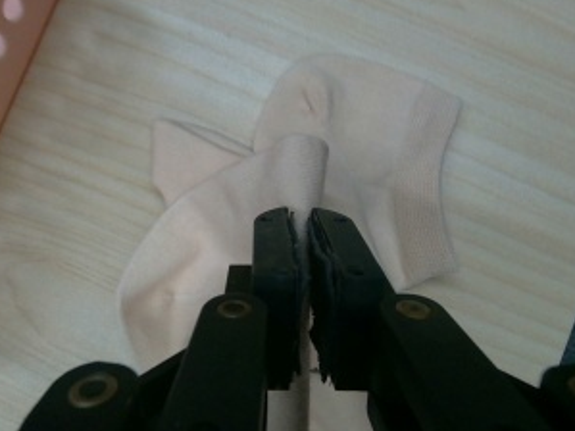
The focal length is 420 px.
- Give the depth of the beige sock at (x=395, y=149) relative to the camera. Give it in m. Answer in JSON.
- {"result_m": 0.170}
